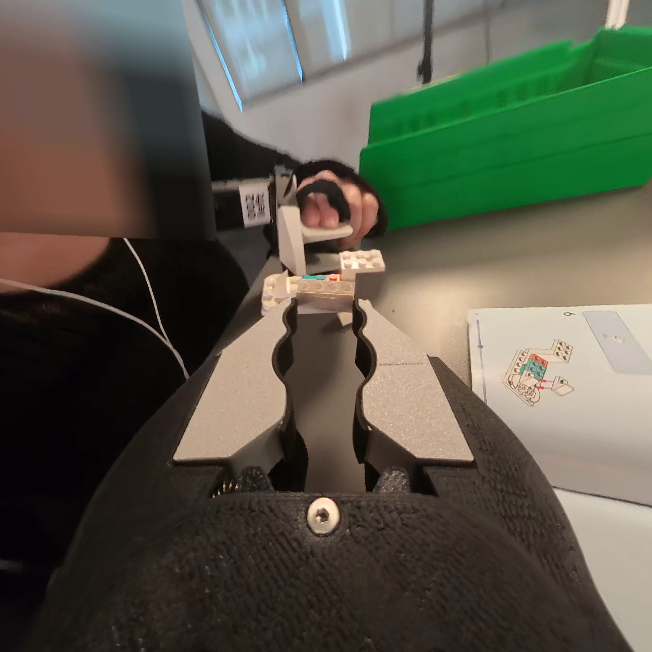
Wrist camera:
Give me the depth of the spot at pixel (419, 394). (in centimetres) About 8.0 cm
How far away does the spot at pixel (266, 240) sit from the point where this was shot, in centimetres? About 39.8 cm
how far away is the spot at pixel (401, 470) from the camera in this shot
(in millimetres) About 65 mm
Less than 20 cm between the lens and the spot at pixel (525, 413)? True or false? True
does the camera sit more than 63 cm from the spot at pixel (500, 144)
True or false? False
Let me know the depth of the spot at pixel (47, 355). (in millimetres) About 207 mm
